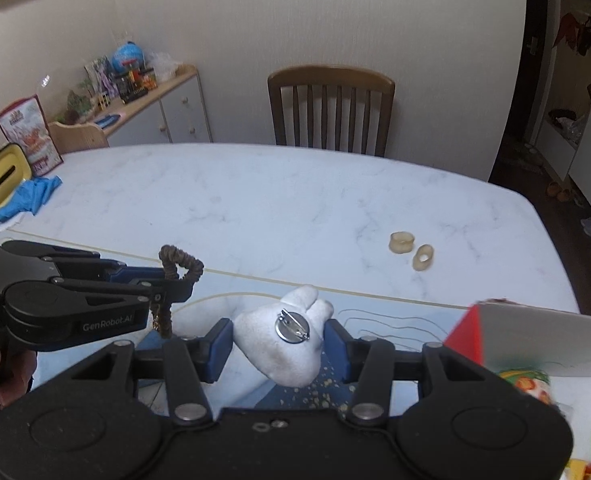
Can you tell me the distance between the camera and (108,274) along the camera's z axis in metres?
0.18

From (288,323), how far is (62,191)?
67.0cm

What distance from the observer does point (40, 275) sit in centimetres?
13.2

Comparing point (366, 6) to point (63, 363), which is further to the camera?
point (366, 6)

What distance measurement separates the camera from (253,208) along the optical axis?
16.94 inches

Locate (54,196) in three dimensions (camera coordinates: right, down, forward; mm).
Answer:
(-541, -108, 515)

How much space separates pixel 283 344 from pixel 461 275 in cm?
29.3

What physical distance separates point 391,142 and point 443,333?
1040mm

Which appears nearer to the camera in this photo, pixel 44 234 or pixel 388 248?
pixel 388 248

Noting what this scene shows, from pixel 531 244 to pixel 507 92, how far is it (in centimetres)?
90.6

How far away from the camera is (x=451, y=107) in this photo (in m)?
0.99

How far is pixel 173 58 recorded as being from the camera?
1023 millimetres

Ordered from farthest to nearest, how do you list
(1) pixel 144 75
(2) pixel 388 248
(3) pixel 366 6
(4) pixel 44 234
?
1. (1) pixel 144 75
2. (3) pixel 366 6
3. (4) pixel 44 234
4. (2) pixel 388 248

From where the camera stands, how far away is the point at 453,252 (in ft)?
1.18

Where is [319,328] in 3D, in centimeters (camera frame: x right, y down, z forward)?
(1.2, 4.1, 13.7)

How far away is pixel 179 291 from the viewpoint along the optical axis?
0.664ft

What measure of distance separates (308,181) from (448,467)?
455 mm

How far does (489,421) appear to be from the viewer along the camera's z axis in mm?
46

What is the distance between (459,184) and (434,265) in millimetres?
209

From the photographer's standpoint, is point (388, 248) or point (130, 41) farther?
point (130, 41)

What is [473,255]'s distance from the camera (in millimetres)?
353

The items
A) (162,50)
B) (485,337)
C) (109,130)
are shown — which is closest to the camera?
(485,337)

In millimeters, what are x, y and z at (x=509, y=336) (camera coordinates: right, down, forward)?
(180, 77, 195)
